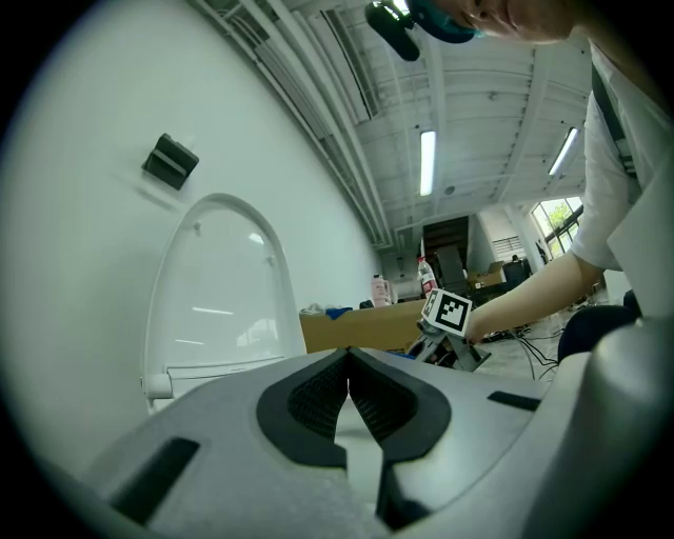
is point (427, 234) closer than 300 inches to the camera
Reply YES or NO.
YES

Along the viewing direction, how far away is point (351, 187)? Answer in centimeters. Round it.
Maybe 237 centimeters.

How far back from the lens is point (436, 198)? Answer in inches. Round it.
112 inches from the camera.

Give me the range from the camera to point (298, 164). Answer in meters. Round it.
The camera is 1.26 meters from point (298, 164).

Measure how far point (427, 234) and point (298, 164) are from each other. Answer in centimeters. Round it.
Around 369 centimeters.

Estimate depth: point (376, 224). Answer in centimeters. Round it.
Estimated at 329 centimeters.

